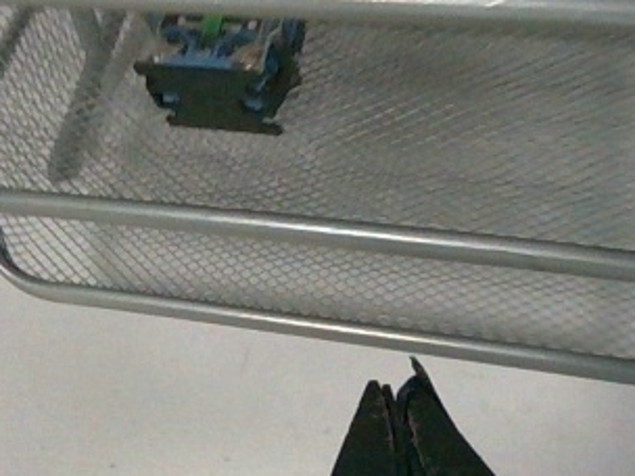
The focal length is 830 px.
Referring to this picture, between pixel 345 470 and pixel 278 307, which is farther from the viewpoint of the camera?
pixel 278 307

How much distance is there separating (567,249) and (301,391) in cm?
10.6

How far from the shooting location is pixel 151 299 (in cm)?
29.0

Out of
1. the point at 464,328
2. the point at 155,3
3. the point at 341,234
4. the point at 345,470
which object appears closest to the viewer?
the point at 345,470

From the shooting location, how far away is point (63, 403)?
0.286 metres

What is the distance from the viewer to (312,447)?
26.4cm

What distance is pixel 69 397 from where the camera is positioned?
287 millimetres

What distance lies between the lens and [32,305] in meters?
0.306

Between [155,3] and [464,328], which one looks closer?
[155,3]

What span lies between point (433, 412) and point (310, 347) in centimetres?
18.7

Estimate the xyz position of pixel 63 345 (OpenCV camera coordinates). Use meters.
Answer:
(-0.091, 0.038, 0.296)

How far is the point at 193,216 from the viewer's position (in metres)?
0.238

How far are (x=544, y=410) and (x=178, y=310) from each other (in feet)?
0.409

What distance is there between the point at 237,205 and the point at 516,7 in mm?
173

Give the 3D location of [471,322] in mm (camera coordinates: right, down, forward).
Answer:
(49, 27, 270)

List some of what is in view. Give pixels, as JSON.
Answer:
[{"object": "button", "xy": [228, 74]}]

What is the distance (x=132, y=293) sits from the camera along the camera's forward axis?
0.952 ft

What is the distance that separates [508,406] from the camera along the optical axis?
0.258m
